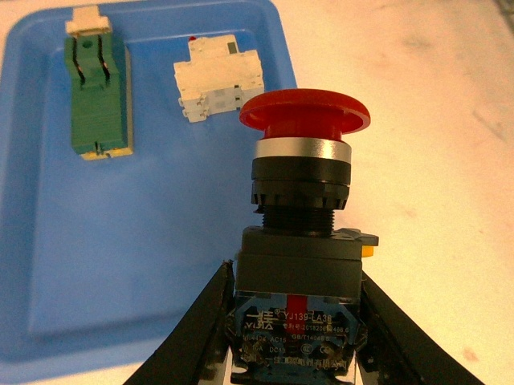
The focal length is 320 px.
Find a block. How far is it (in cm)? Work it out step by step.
Pixel: (99, 91)
Edges: (71, 84), (130, 80)
Apparent size = √((130 - 71)² + (84 - 80)²) = 59 px
Real size ≈ 5.1 cm
Depth = focal length · real size / apparent size = 320 · 5.1 / 59 = 27.7 cm
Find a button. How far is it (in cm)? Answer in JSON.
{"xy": [301, 217], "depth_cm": 8.4}
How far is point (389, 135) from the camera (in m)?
0.31
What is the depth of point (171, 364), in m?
0.06
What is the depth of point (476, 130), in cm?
31.6
